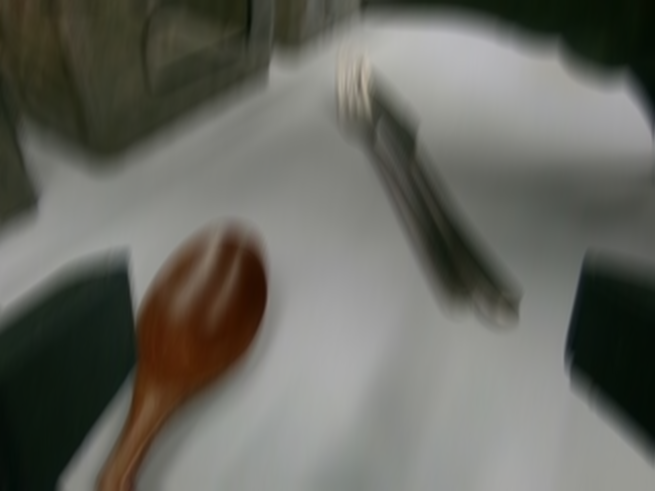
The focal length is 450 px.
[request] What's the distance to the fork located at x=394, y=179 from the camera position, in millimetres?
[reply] 243 mm
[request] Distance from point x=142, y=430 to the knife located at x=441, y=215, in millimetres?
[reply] 164 mm
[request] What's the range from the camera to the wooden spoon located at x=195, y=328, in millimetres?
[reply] 144 mm
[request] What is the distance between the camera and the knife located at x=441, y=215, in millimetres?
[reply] 227 mm
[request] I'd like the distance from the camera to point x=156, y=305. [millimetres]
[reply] 149 mm
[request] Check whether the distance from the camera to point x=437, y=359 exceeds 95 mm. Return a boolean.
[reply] true
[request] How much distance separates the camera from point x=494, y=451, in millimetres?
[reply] 152 mm
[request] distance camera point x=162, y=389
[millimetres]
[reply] 133 mm
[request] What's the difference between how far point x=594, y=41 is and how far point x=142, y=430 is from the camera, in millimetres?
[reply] 71 mm
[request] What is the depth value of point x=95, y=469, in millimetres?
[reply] 126 mm
